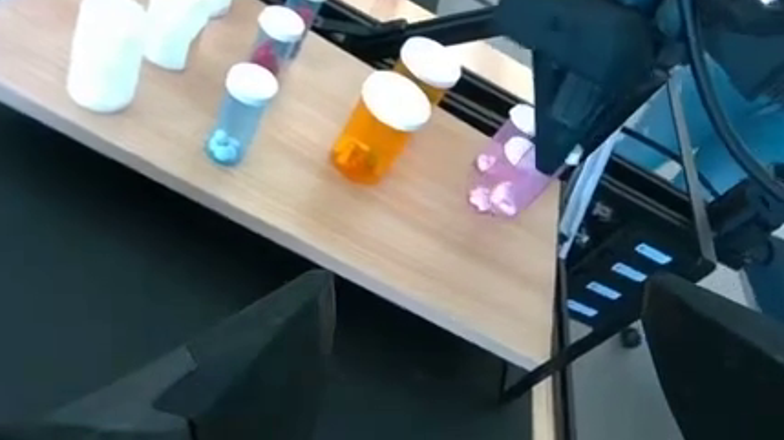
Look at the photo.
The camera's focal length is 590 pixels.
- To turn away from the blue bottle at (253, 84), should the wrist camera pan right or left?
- right
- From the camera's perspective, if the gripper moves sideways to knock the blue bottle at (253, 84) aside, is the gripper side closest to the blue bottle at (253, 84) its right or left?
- left
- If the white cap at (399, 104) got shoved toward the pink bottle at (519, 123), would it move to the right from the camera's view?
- yes
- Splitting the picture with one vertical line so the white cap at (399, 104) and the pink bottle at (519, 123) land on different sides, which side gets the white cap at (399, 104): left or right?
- left
